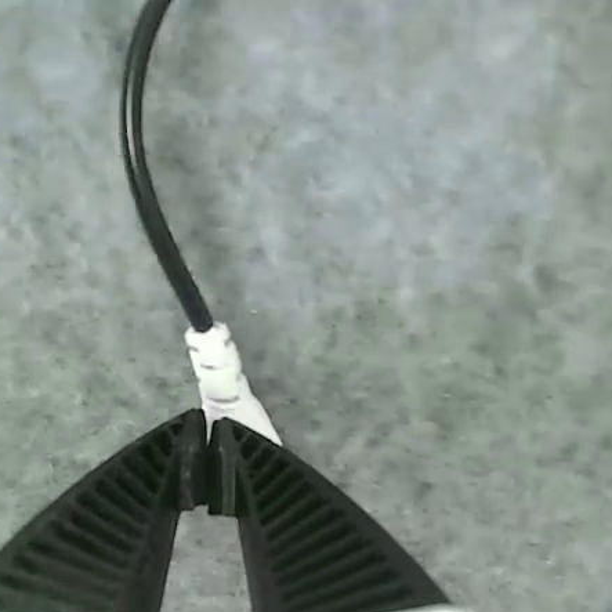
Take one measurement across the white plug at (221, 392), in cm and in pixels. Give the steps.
True size ≈ 1.1 cm
Opposite edges: (202, 402), (246, 380)
Size in pixels = √((246 - 202)² + (402 - 380)²) = 49 px
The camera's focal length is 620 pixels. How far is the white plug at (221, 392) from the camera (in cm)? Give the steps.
Distance from the camera = focal length · true size / size in pixels = 620 · 1.1 / 49 = 13.9 cm
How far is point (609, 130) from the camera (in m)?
0.117
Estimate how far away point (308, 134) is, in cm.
11.5
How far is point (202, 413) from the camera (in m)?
0.132
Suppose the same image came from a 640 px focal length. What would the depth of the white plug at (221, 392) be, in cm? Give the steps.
Distance from the camera = focal length · true size / size in pixels = 640 · 1.1 / 49 = 14.4 cm
